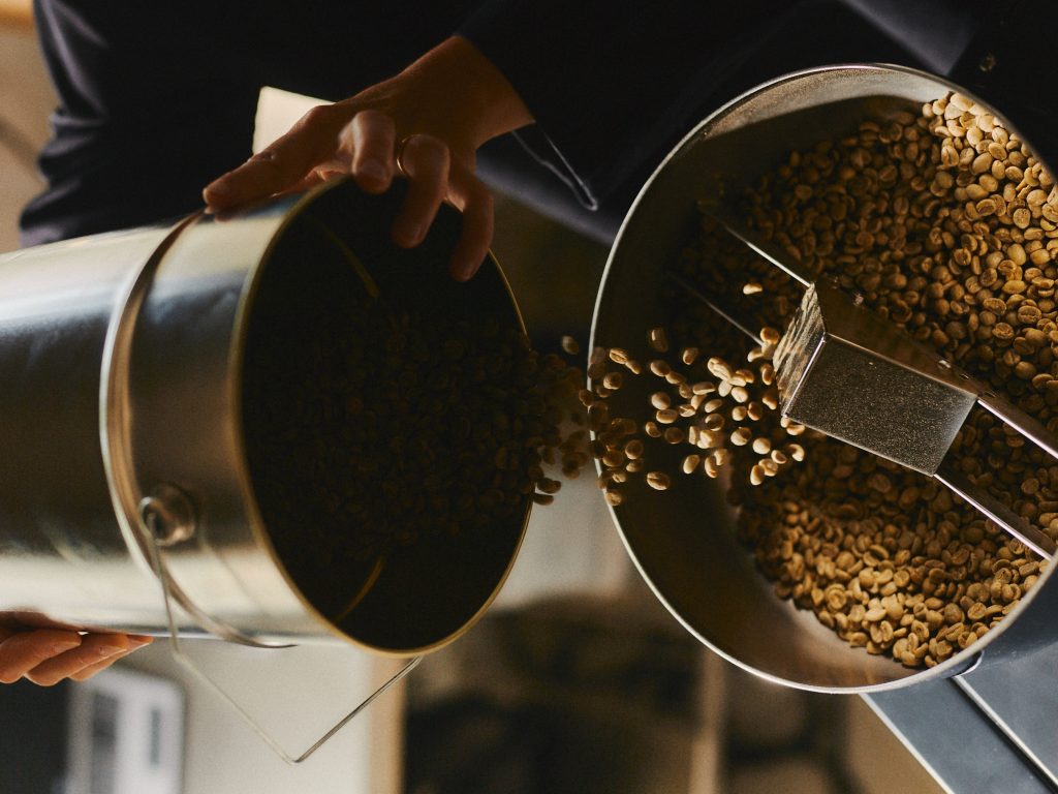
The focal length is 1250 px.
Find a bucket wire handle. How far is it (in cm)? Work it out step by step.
Location: (222, 692)
Endpoints: (142, 518), (337, 732)
Size in the image = sqrt((337 - 142)**2 + (732 - 518)**2) = 290 px
Physical size ~ 13.2 cm
Distance from the camera = focal length * physical size / size in the image = 1250 * 13.2 / 290 = 56.9 cm
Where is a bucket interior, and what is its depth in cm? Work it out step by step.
Location: (368, 421)
Endpoints: (340, 185), (397, 652)
Size in the image = sqrt((397 - 340)**2 + (652 - 185)**2) = 470 px
Physical size ~ 24.8 cm
Distance from the camera = focal length * physical size / size in the image = 1250 * 24.8 / 470 = 66.0 cm
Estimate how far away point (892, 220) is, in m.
0.734
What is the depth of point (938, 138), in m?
0.710
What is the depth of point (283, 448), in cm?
61.7
